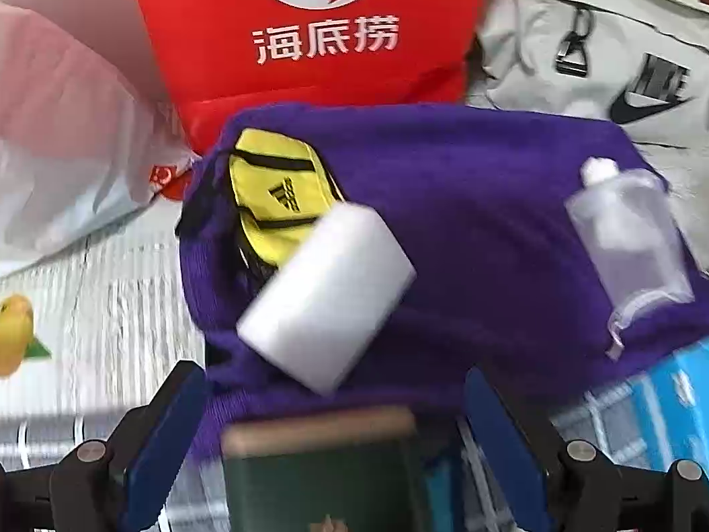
Compared with the white foam block at x=326, y=296, is the purple towel at x=478, y=196 further right or left in the photo?
=> right
i need to know: does the white foam block at x=326, y=296 go farther from the camera or closer to the camera when it's moved to the purple towel at x=478, y=196?
=> farther
If the robot picked up the purple towel at x=478, y=196, would it need to carry it left or right to reach the yellow pouch?
=> left
